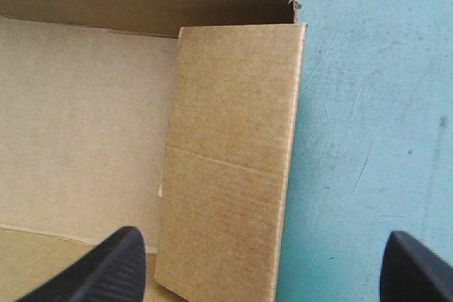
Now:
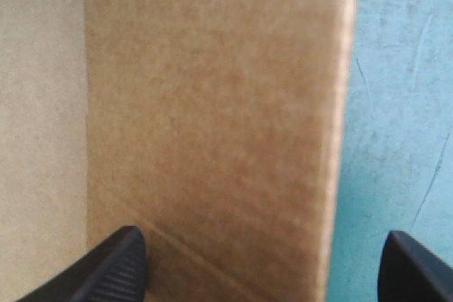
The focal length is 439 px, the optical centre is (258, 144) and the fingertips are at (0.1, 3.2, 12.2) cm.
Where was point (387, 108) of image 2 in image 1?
[339, 131]
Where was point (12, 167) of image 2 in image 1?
[138, 149]
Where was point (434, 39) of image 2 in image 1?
[363, 98]
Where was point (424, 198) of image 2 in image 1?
[358, 179]
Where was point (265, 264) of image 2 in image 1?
[267, 157]
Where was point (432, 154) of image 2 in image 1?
[362, 156]
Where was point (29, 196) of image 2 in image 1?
[145, 165]
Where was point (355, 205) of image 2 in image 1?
[321, 181]
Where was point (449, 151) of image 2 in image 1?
[371, 155]
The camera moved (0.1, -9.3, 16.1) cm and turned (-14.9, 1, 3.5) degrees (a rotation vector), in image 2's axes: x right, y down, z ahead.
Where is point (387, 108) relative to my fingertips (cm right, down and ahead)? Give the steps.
In image 1: (339, 131)
Lens distortion: small
Without the rotation = (339, 131) rotated by (14.9, -1, -3.5) degrees = (330, 8)
Shift in y = 8 - 108 = -100 px
Pixels from centre = 8 - 144 = -136 px
Depth = (focal length * move down - pixels from centre * move ahead) / shift = (439 * (-9.3) - (-136) * 16.1) / (-100) = (-4082.7 - (-2189.6)) / (-100) = -1893.1 / (-100) = 18.9 cm
Right of the camera = (x - centre x) * depth / focal length = (387 - 258) * 18.9 / 439 = 5.6 cm
Down from the camera = (y - centre y) * depth / focal length = (108 - 144) * 18.9 / 439 = -1.5 cm
From the fingertips = (right, down, depth) - fingertips = (5.6, -1.5, 18.9) - (0.1, 3.2, 12.2) = (5.5, -4.7, 6.7) cm
If I closed now, would that point be between the fingertips? no
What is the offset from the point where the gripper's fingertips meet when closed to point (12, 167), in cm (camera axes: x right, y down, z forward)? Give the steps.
In image 1: (138, 149)
Lens distortion: small
Without the rotation = (138, 149) rotated by (14.9, -1, -3.5) degrees = (123, 40)
Shift in y = 40 - 167 = -127 px
Pixels from centre = 40 - 144 = -104 px
Depth = (focal length * move down - pixels from centre * move ahead) / shift = (439 * (-9.3) - (-104) * 16.1) / (-127) = (-4082.7 - (-1674.4)) / (-127) = -2408.3 / (-127) = 19.0 cm
Right of the camera = (x - centre x) * depth / focal length = (12 - 258) * 19.0 / 439 = -10.6 cm
Down from the camera = (y - centre y) * depth / focal length = (167 - 144) * 19.0 / 439 = 1.0 cm
From the fingertips = (right, down, depth) - fingertips = (-10.6, 1.0, 19.0) - (0.1, 3.2, 12.2) = (-10.7, -2.2, 6.8) cm
If I closed now, would that point be between the fingertips? no
